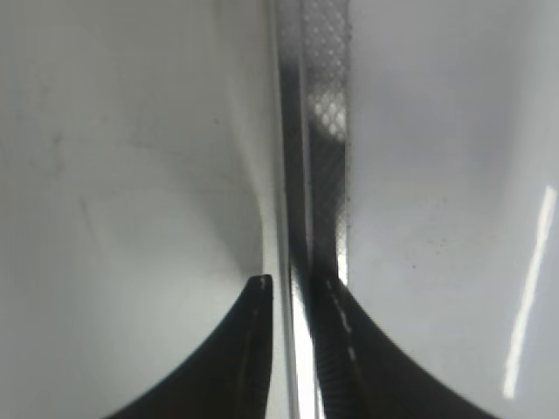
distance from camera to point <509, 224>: 11.7cm
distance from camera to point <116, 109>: 10.9cm
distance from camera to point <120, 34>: 10.2cm
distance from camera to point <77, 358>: 13.7cm
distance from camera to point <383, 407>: 6.3cm
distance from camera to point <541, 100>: 10.5cm
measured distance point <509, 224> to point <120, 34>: 11.1cm
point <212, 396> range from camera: 6.6cm
